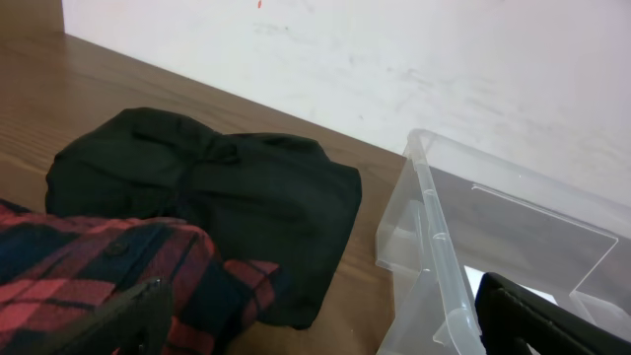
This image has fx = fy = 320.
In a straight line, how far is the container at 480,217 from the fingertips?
368 millimetres
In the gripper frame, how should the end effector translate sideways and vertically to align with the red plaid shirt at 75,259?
left 130 millimetres, down 42 millimetres
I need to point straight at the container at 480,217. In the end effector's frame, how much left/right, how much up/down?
right 205 millimetres, down 148 millimetres
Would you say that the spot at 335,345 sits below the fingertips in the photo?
yes
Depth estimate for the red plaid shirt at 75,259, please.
171 millimetres
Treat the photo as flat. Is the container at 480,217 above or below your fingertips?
above
